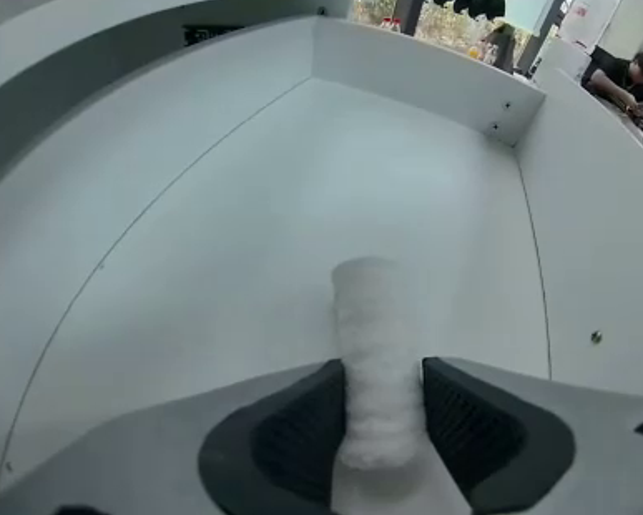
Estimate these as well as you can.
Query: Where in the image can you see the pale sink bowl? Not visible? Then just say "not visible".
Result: not visible
